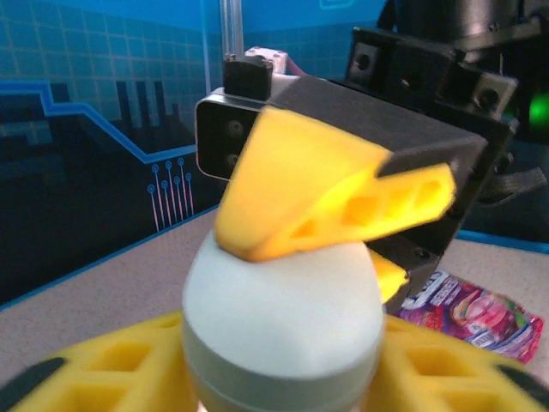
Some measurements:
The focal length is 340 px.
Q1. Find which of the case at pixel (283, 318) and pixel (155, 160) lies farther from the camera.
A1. Pixel (155, 160) is more distant.

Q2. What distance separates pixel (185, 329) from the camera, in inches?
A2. 2.4 inches, roughly.

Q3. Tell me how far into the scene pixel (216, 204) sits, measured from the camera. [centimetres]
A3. I'd estimate 88.3 centimetres.

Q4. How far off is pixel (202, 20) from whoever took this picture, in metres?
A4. About 0.743 metres.

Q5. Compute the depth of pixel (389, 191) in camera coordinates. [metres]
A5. I'd estimate 0.077 metres.

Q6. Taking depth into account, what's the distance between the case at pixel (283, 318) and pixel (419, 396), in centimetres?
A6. Roughly 2.4 centimetres.

